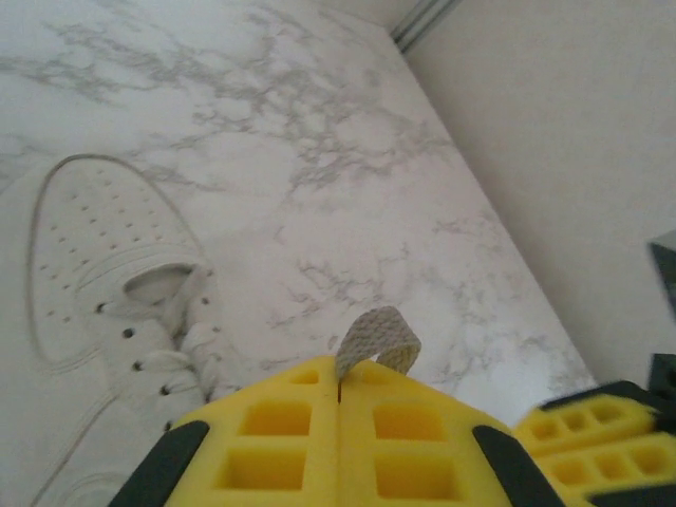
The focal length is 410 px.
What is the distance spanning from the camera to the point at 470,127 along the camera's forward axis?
66.8cm

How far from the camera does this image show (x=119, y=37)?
0.296m

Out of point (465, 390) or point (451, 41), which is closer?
point (465, 390)

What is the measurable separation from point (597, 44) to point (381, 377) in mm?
647

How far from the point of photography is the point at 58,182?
17.2 centimetres

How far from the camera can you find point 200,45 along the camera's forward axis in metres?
0.349

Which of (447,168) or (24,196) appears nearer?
(24,196)

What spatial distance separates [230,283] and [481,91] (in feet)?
1.823

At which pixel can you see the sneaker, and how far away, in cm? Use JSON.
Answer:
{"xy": [100, 264], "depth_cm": 15.7}

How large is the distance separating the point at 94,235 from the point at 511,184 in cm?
61.6

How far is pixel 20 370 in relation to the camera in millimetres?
143

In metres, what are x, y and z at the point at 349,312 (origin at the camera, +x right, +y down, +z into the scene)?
(0.010, 0.047, 0.322)

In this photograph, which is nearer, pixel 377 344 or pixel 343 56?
pixel 377 344

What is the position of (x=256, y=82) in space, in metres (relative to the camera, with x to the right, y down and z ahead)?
(-0.074, -0.155, 0.378)

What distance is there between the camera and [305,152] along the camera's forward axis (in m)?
0.377

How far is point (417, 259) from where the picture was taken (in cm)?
41.9

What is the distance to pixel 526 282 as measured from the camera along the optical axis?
57.3 centimetres

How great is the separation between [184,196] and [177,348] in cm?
14.5
